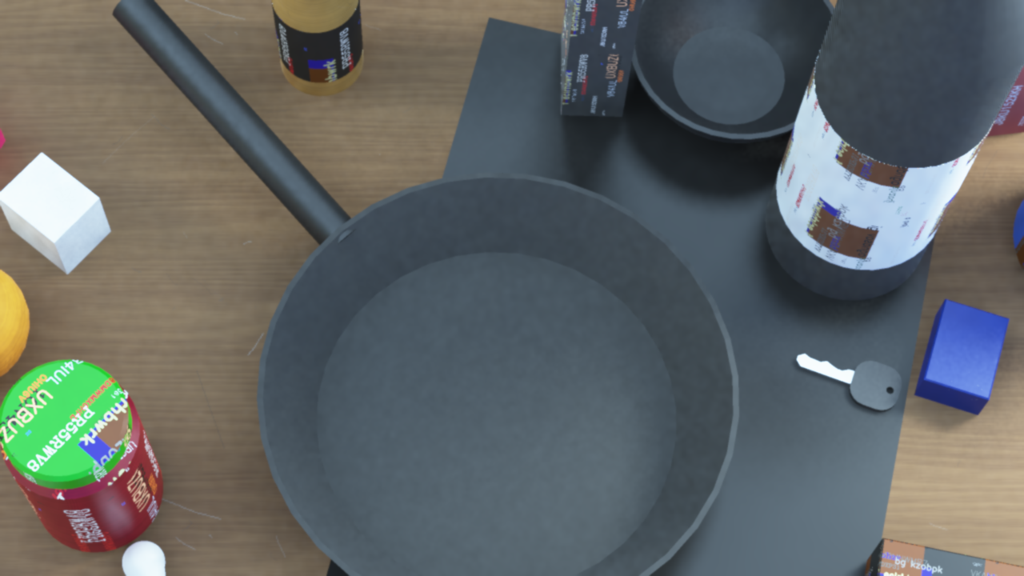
The spot at pixel (x=374, y=426) sits 102.8cm from the camera.
The key at (x=862, y=382) sits 104.8cm from the camera.
The spot at pixel (x=437, y=432) sits 102.8cm from the camera.
